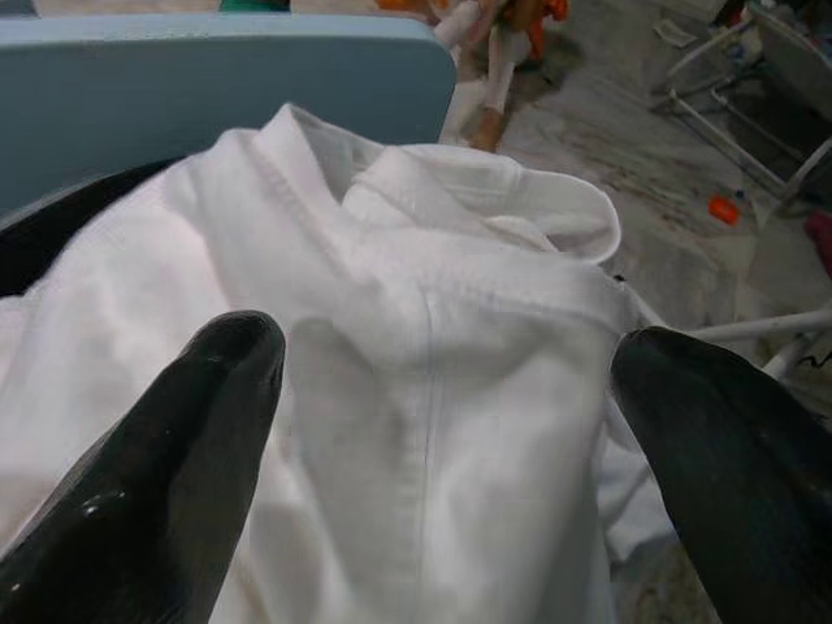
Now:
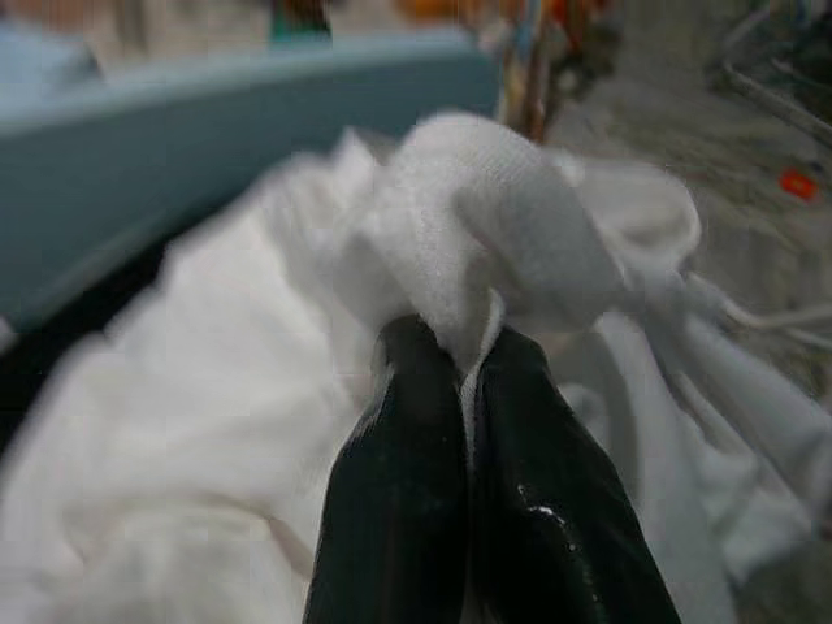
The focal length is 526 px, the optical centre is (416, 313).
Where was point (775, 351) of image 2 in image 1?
hidden
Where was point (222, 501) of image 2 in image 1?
hidden
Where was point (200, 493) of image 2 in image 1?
hidden
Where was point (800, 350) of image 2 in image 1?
hidden
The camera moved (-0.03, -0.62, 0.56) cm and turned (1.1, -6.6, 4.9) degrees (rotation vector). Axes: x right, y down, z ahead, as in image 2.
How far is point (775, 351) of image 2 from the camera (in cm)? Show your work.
In image 1: hidden, so can't triangulate
Depth by eye ~ 89.2 cm
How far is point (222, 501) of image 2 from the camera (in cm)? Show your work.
In image 1: hidden, so can't triangulate
Depth by eye ~ 10.8 cm
